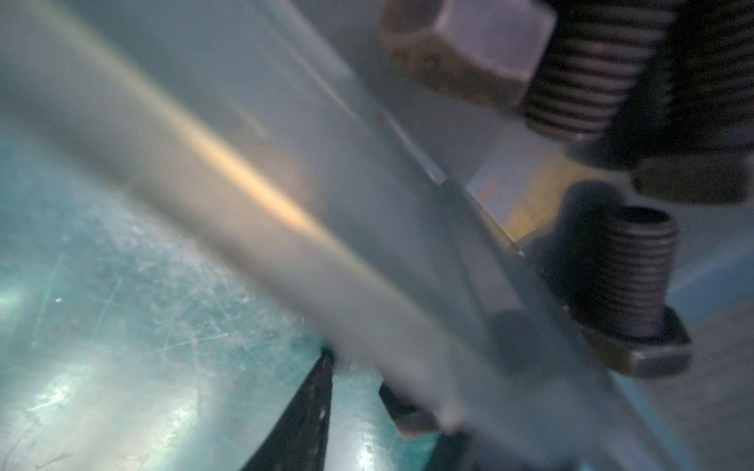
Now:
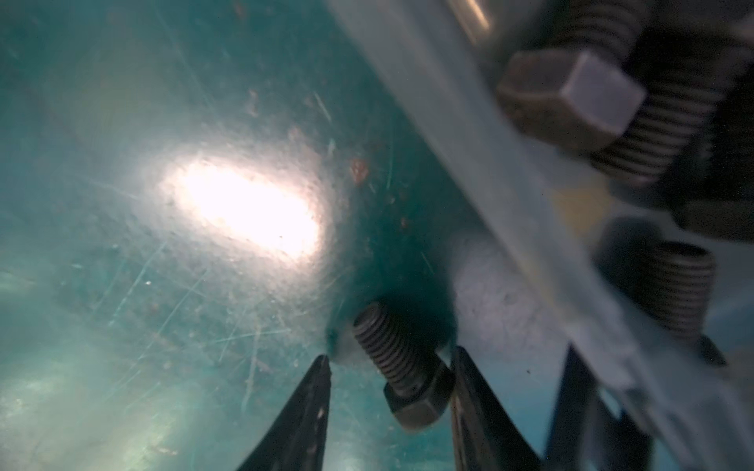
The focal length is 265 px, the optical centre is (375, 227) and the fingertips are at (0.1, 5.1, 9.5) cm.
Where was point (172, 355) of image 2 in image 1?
[111, 369]
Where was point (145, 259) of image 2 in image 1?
[46, 275]
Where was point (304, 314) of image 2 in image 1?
[238, 317]
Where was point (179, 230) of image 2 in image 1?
[74, 240]
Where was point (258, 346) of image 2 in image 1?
[198, 353]
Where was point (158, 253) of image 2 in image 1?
[59, 268]
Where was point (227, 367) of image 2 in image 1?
[171, 376]
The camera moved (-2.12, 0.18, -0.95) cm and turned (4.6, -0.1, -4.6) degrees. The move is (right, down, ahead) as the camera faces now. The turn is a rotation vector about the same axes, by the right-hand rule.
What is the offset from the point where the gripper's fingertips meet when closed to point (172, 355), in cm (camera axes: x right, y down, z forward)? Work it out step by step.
Same point in image 1: (111, 369)
Lens distortion: small
Without the rotation = (111, 369) rotated by (-4.6, 0.1, 4.6) degrees = (88, 374)
Shift in x = 88 - 172 = -84 px
Pixels from centre = 88 - 375 = -287 px
Depth = (focal length * move right - pixels from centre * move ahead) / shift = (265 * (-2.12) - (-287) * (-0.95)) / (-84) = (-561.8 - 272.65) / (-84) = -834.45 / (-84) = 9.9 cm
Right of the camera: about -7.6 cm
Down from the camera: about 4.5 cm
From the fingertips = (right, down, depth) - fingertips = (-7.6, 4.5, 9.9) - (0.1, 5.1, 9.5) = (-7.7, -0.6, 0.4) cm
Is that point where the fingertips would close? no
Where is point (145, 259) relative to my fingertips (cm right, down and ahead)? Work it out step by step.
Same point in image 1: (46, 275)
Lens distortion: small
Without the rotation = (46, 275) rotated by (-4.6, 0.1, 4.6) degrees = (39, 270)
Shift in x = 39 - 145 = -106 px
Pixels from centre = 39 - 375 = -336 px
Depth = (focal length * move right - pixels from centre * move ahead) / shift = (265 * (-2.12) - (-336) * (-0.95)) / (-106) = (-561.8 - 319.2) / (-106) = -881 / (-106) = 8.3 cm
Right of the camera = (x - centre x) * depth / focal length = (145 - 375) * 8.3 / 265 = -7.2 cm
Down from the camera = (y - centre y) * depth / focal length = (259 - 227) * 8.3 / 265 = 1.0 cm
From the fingertips = (right, down, depth) - fingertips = (-7.2, 1.0, 8.3) - (0.1, 5.1, 9.5) = (-7.3, -4.1, -1.2) cm
Is that point where the fingertips would close? no
